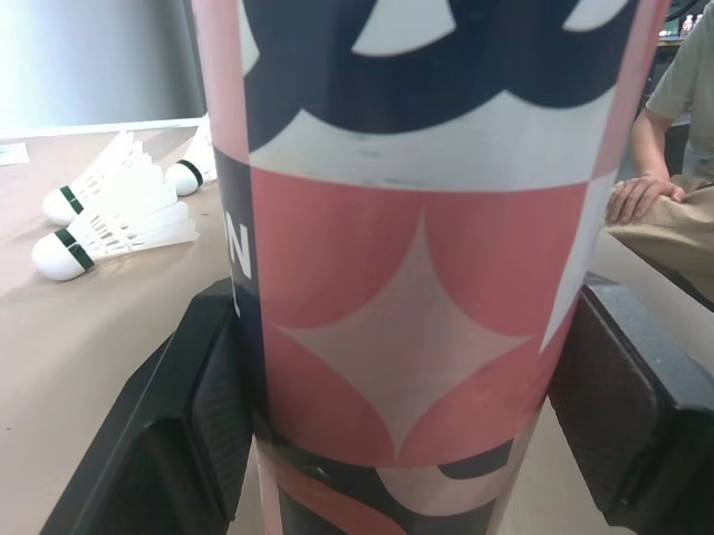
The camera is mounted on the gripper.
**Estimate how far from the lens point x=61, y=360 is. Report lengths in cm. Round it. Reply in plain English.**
The z-distance from the camera to point x=61, y=360 is 17 centimetres.

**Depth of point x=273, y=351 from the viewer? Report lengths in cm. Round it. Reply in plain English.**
The camera sees point x=273, y=351 at a depth of 6 centimetres.

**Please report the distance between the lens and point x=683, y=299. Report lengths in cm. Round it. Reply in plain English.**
The distance between the camera and point x=683, y=299 comes out to 19 centimetres.

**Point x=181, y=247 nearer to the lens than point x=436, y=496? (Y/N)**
N

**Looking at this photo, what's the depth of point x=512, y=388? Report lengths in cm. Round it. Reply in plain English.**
Looking through the camera, point x=512, y=388 is about 6 centimetres away.

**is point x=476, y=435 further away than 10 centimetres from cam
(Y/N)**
N

